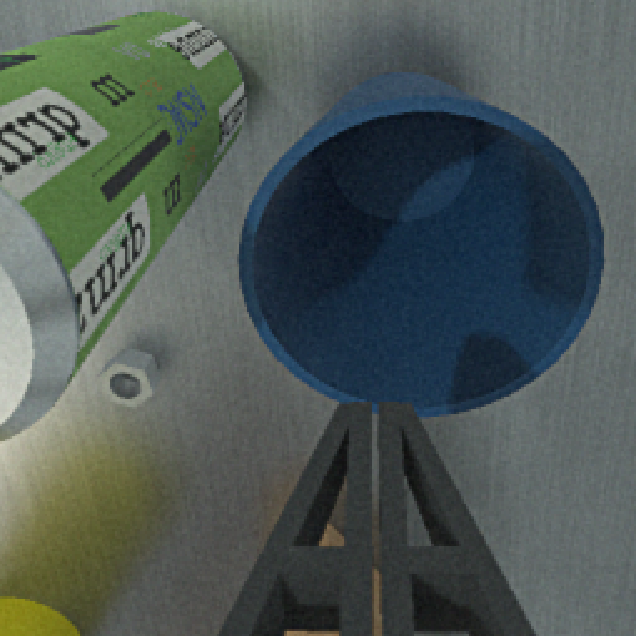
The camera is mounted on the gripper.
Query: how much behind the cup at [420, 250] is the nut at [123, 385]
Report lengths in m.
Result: 0.065
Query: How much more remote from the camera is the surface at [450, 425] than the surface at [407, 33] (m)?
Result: 0.088
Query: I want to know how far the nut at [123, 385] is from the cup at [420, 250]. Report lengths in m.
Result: 0.136
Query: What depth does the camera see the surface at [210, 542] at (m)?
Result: 0.316
